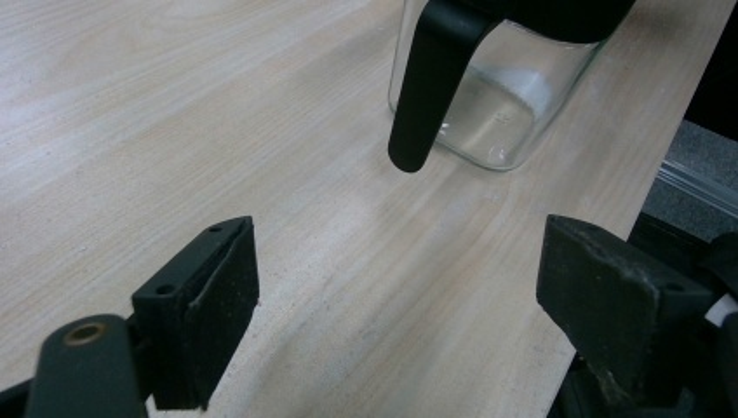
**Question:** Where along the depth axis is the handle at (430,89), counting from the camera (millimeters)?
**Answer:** approximately 118 mm

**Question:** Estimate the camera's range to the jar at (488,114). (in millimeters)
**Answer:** approximately 161 mm

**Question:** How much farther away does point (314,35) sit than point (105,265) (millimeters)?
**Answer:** approximately 84 mm

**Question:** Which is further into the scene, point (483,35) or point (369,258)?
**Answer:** point (369,258)

